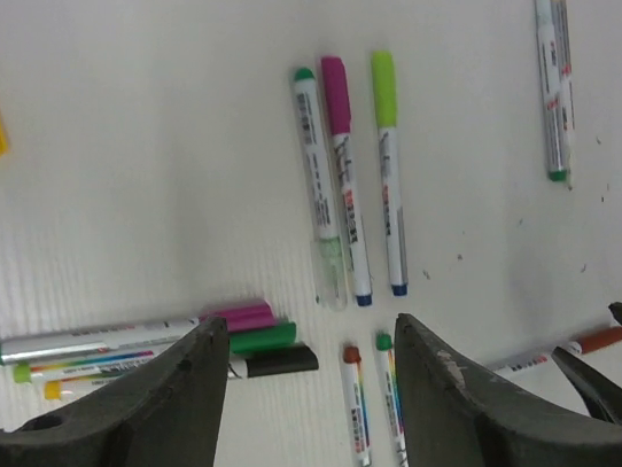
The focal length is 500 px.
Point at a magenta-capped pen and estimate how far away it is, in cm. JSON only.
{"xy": [334, 71], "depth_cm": 26.7}
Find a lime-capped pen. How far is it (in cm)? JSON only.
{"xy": [385, 72], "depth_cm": 27.8}
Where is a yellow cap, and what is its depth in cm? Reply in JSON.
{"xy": [53, 388], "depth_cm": 24.1}
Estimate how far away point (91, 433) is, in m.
0.065
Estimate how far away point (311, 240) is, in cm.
28.3
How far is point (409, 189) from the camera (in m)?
0.300
